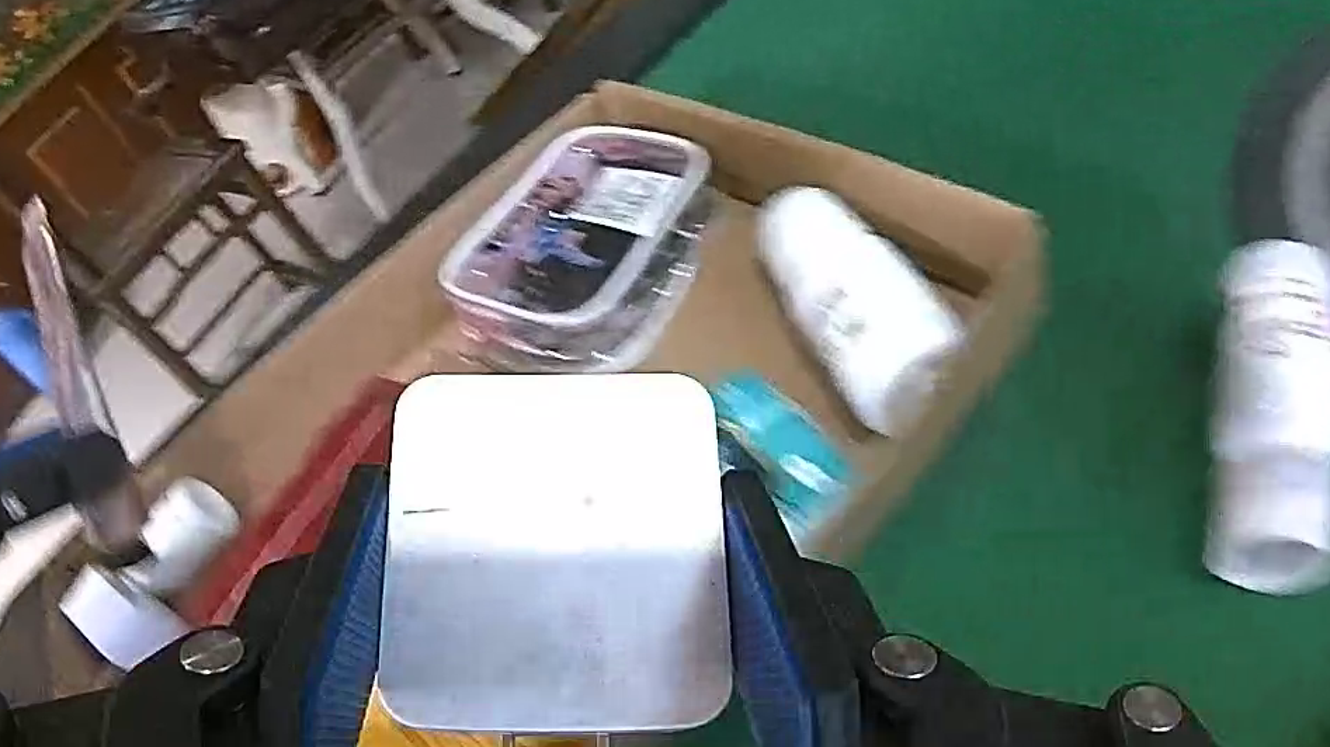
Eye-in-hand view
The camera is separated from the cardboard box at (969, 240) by 21.5 cm.
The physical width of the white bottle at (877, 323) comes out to 3.4 cm.
